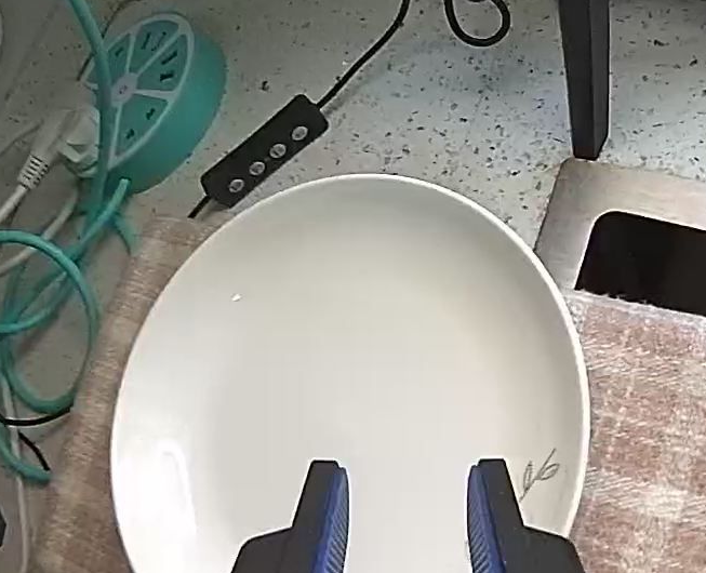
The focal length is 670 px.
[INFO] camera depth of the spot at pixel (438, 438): 222mm
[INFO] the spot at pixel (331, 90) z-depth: 341mm
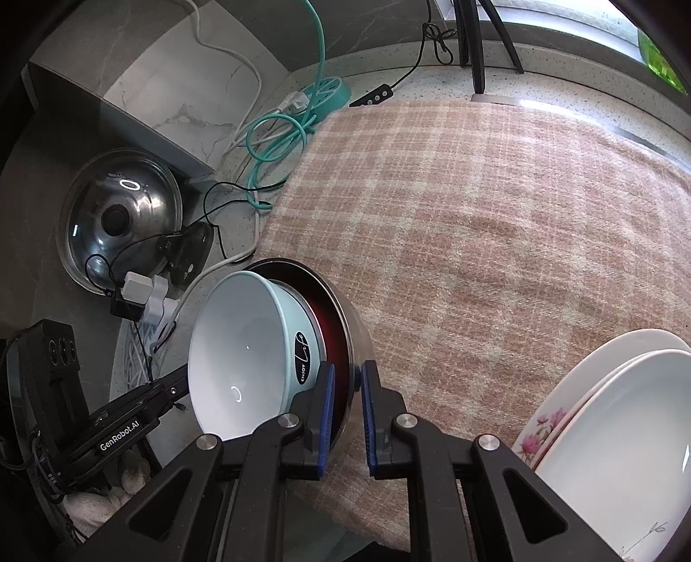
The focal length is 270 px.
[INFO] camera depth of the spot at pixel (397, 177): 225mm
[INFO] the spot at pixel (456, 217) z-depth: 189mm
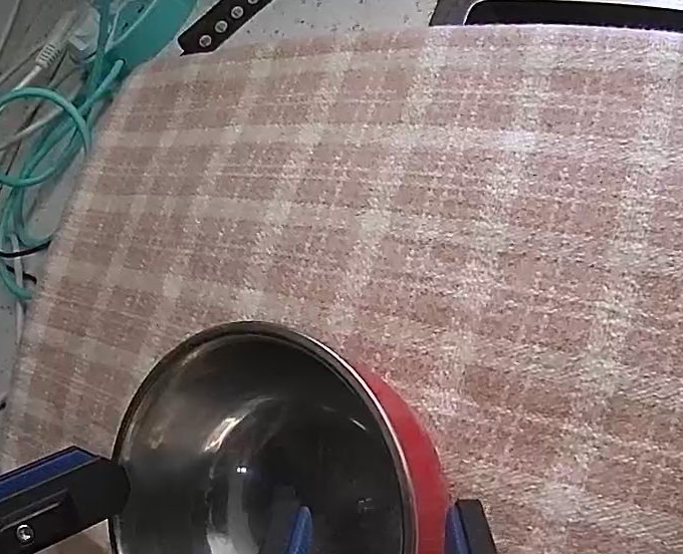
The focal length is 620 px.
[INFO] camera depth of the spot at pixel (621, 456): 163mm
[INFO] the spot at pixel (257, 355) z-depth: 176mm
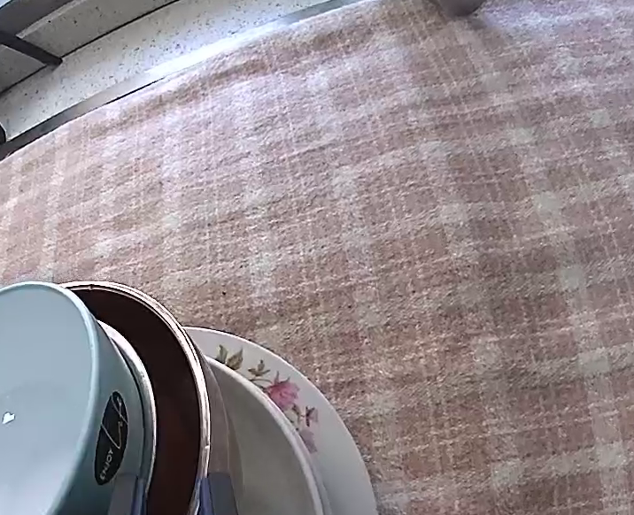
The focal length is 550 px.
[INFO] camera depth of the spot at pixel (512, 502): 192mm
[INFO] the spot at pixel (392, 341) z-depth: 238mm
